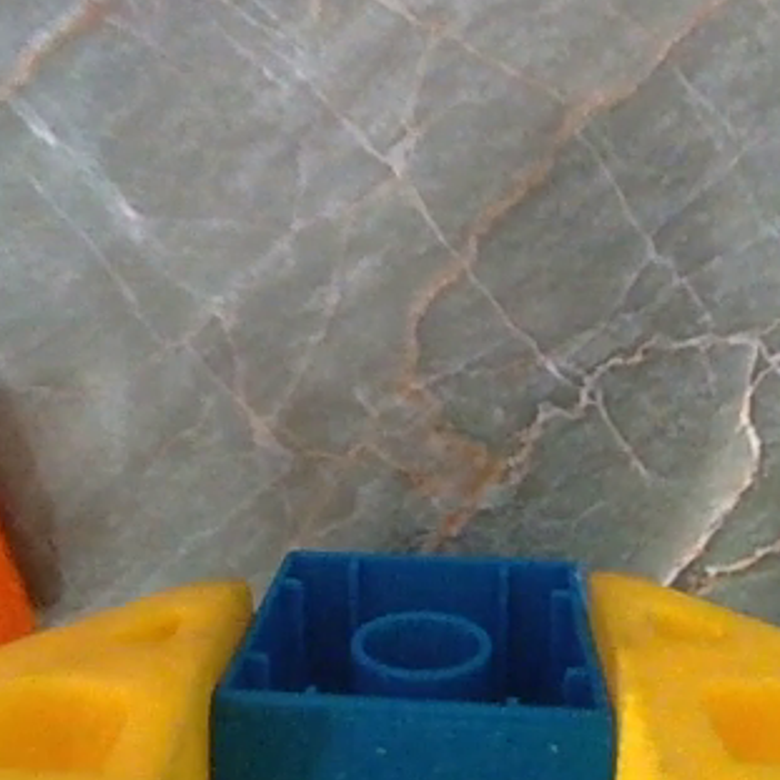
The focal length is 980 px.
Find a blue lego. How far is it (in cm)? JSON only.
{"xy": [415, 716], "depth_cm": 7.2}
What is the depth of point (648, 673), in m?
0.07
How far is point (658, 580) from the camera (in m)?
0.11
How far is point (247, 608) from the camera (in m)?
0.09
